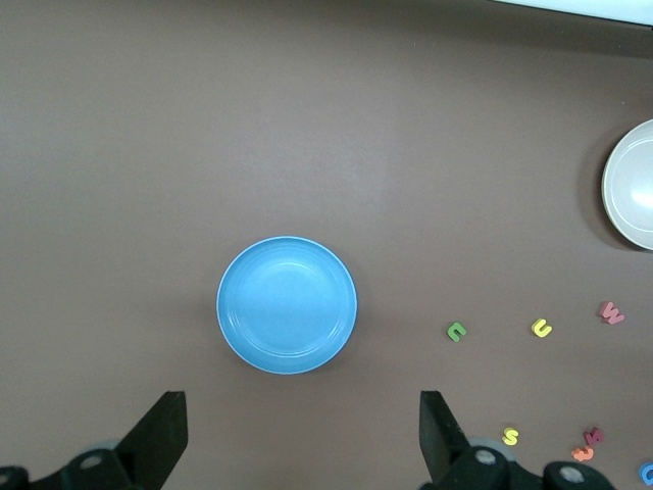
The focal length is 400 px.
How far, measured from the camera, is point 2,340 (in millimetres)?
568

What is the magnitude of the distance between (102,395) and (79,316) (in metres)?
0.12

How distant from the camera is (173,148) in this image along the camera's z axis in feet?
1.85

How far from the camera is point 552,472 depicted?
9.7 centimetres

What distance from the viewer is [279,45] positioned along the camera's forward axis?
56.1 centimetres

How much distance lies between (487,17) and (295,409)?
2.114 ft

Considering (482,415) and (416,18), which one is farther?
(482,415)

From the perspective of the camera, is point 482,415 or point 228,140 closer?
point 228,140

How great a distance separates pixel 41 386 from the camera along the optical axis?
1.884ft

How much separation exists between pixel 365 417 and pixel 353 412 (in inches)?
0.78

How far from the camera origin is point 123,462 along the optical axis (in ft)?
0.36

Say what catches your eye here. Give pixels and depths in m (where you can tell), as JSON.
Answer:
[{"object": "beige-white plate", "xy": [639, 183]}, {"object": "blue plate", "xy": [287, 304], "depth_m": 0.579}]

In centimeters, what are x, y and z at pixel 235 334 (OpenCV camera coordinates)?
(-13.6, 12.2, 57.1)

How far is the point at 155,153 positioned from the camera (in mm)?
562

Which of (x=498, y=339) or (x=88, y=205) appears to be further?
(x=498, y=339)

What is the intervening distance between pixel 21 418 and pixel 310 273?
1.555 ft

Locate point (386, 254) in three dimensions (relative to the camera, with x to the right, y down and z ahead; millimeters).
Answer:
(84, 8, 586)

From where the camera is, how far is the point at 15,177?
0.56 meters
